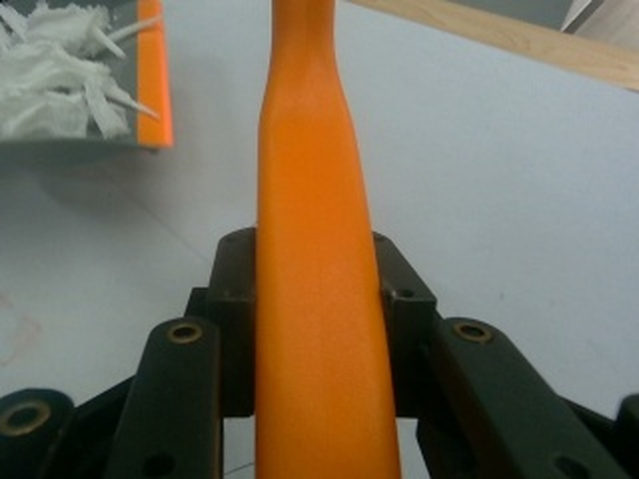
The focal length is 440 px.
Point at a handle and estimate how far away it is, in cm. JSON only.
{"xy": [324, 390], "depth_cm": 7.0}
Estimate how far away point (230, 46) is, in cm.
38.5
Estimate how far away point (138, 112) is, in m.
0.23
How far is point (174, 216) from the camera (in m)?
0.26
